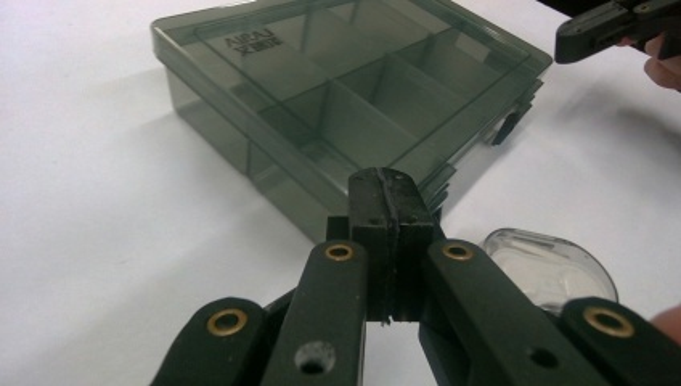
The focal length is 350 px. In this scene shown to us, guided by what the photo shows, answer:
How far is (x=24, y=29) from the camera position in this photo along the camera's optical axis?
0.198 meters

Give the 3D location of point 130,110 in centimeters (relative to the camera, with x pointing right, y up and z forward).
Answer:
(-10.8, 4.3, 17.9)

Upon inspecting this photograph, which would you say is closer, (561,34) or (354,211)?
(354,211)

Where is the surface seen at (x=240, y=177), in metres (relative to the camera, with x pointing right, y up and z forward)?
(-0.048, 0.007, 0.167)

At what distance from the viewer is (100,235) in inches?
5.32

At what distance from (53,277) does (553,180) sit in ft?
0.859

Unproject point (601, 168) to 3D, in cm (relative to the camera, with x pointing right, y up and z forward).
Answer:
(18.5, 1.8, 24.5)

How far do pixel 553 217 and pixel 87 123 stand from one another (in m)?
0.253

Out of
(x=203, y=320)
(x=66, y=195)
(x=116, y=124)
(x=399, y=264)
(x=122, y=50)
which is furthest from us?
(x=122, y=50)

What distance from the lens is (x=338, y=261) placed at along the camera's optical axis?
0.069m

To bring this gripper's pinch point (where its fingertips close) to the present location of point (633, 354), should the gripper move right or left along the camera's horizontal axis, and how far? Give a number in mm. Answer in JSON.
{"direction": "right", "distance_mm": 32}

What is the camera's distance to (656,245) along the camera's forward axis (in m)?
0.207

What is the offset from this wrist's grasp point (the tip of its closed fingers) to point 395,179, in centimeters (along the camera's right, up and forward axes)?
(0.6, 1.1, -1.6)

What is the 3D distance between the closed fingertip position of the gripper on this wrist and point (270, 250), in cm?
5.5

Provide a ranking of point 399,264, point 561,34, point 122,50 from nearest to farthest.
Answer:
point 399,264 → point 122,50 → point 561,34

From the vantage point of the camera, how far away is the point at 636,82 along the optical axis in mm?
351

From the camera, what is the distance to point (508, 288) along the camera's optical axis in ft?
0.202

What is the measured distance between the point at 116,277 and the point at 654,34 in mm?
339

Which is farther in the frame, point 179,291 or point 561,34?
point 561,34

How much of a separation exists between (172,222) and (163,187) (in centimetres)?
2.0

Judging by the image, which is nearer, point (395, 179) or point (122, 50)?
point (395, 179)

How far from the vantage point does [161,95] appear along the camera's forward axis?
19.0 centimetres

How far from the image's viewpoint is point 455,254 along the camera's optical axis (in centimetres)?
7.2

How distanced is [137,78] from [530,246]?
223 millimetres

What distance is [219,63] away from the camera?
0.484 feet

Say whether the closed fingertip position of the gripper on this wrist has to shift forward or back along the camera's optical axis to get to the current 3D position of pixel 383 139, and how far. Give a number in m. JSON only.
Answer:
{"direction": "forward", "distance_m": 0.039}

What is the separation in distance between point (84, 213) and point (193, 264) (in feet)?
0.163
